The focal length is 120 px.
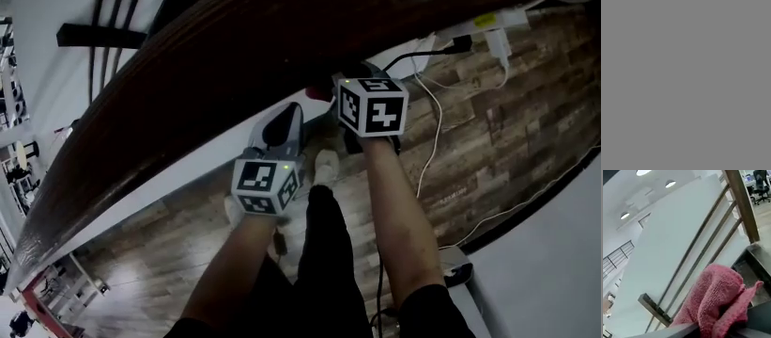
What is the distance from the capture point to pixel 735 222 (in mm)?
1266

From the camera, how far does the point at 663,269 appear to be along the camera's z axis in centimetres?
165.6

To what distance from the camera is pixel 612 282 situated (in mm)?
4887

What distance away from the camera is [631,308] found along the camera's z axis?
2095 mm

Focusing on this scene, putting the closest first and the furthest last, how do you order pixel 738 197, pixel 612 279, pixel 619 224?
pixel 738 197 → pixel 612 279 → pixel 619 224

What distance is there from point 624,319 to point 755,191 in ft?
14.732

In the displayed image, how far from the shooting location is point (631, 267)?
67.82 inches

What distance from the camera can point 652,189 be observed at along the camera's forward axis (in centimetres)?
522.6

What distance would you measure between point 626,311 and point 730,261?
2179mm

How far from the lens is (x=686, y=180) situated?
5.371 metres

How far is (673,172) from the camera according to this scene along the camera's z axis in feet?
15.987

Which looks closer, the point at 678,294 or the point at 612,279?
the point at 678,294

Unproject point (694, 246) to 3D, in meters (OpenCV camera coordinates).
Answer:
(0.090, -0.093, 1.457)

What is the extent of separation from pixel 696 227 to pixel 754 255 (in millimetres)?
711

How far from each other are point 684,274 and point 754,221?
3.647 feet

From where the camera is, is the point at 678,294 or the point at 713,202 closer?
the point at 713,202

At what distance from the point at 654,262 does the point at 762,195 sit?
127.00 inches

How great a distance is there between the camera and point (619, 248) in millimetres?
6259

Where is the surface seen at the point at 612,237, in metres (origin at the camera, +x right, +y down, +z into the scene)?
(-4.027, -0.963, 6.216)

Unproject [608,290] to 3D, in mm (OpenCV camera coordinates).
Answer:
(-3391, 1429, 4638)

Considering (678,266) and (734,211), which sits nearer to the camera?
(734,211)

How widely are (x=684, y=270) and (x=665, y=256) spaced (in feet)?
1.053

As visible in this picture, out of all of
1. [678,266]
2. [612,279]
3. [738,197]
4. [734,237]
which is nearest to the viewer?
[738,197]
